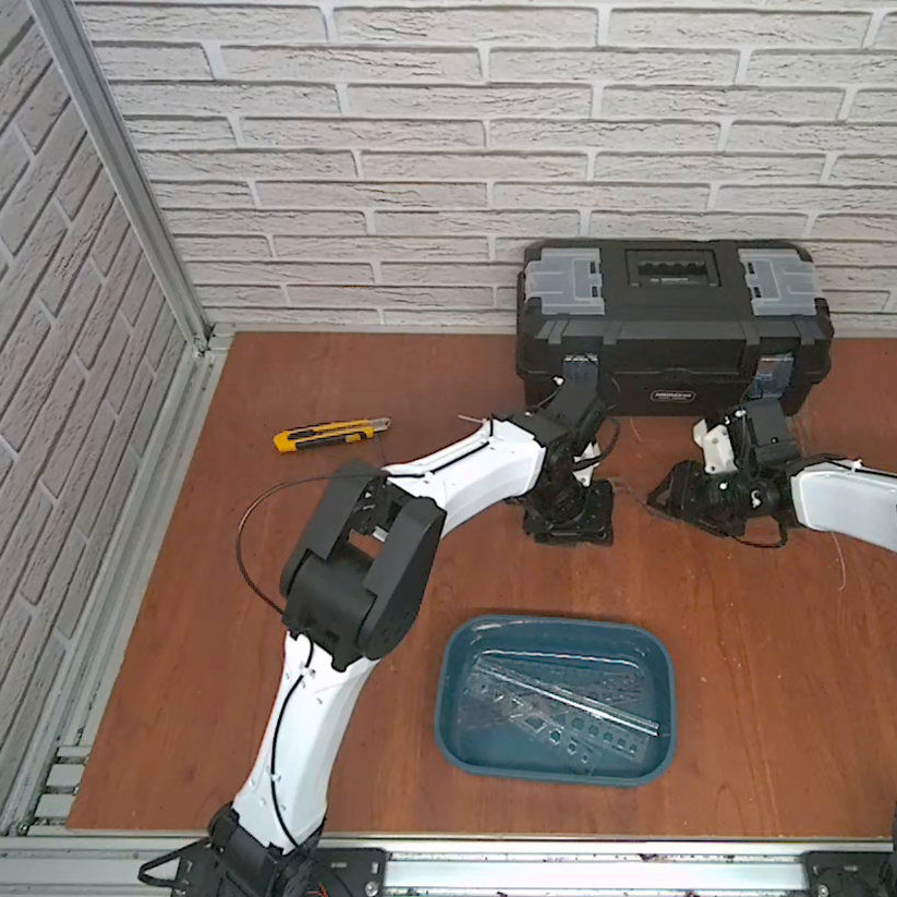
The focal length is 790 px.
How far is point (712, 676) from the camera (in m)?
0.90
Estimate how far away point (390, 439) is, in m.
1.10
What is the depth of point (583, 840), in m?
0.79
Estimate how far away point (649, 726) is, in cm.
84.9
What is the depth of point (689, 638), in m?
0.93
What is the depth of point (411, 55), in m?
0.93
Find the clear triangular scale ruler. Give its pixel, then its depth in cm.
(573, 726), 85.4 cm
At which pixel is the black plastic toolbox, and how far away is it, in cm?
(725, 328), 100.7 cm
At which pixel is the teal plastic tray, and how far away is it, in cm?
(521, 697), 87.3 cm
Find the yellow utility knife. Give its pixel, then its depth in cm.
(327, 432), 110.3 cm
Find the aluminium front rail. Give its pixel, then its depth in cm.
(438, 896), 76.2 cm
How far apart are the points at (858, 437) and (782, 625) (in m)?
0.32
